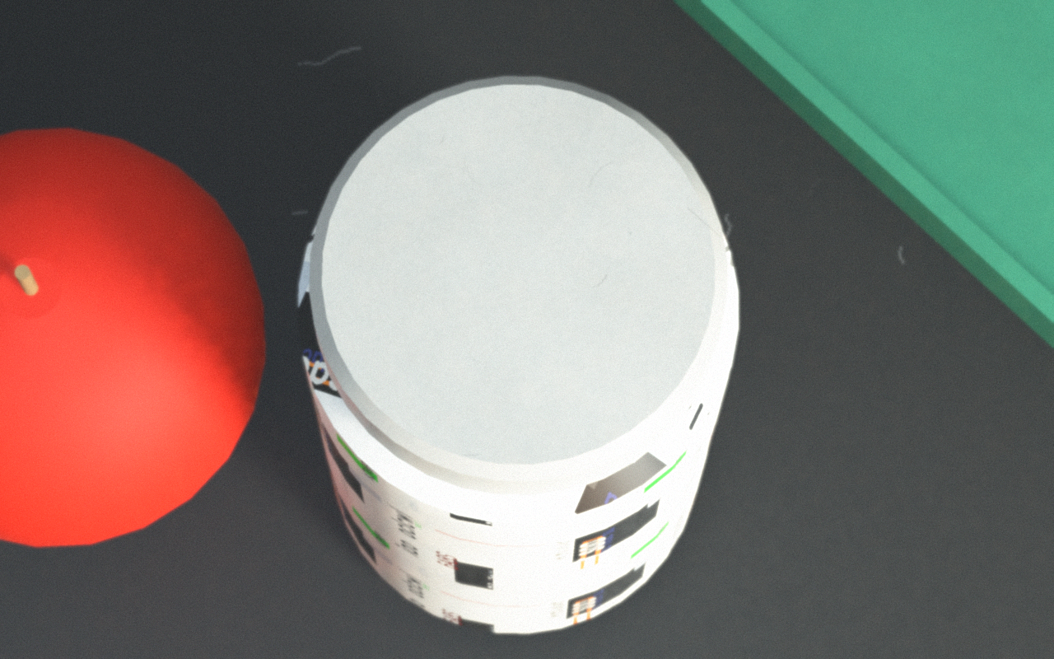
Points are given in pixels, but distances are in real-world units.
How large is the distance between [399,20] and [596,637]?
12.4 cm

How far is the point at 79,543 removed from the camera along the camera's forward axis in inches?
23.48

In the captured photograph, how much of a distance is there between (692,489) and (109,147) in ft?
0.38

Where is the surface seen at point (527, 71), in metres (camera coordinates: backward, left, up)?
(-0.650, 0.000, 0.049)

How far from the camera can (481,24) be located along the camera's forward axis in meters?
0.65

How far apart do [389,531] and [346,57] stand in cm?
12.3

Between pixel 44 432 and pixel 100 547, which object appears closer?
pixel 44 432

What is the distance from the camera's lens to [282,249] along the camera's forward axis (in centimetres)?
64.1

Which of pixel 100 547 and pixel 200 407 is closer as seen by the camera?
pixel 200 407

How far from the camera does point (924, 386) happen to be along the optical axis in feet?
2.08

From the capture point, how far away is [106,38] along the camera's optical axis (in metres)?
0.65

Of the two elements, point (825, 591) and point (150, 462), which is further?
point (825, 591)

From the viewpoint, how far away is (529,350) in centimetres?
50.2

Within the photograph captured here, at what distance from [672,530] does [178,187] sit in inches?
4.10

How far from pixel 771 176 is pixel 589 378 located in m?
0.15

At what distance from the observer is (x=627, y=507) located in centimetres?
52.8

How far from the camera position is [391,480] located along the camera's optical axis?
51.7 cm

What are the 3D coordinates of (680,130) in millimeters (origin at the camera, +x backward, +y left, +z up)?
(-647, -29, 38)

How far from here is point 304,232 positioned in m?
0.64

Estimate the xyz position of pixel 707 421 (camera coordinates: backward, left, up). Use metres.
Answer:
(-0.525, -0.028, -0.014)

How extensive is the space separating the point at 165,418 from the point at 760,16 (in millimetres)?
148
